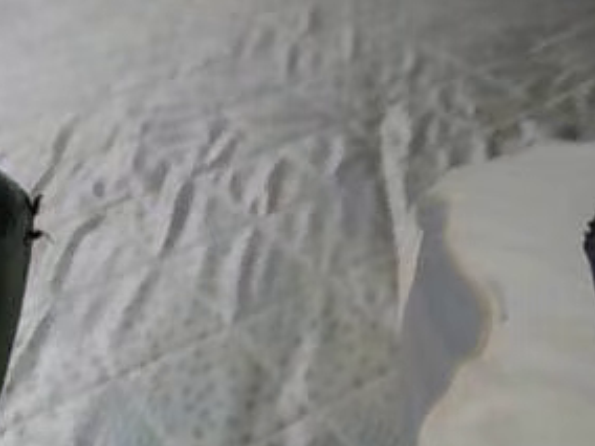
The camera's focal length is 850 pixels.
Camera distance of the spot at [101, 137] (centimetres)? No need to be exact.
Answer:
87
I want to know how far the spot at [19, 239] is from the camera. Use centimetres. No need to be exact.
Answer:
10
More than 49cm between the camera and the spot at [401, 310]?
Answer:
Yes.
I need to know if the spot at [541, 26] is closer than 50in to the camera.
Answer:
Yes.
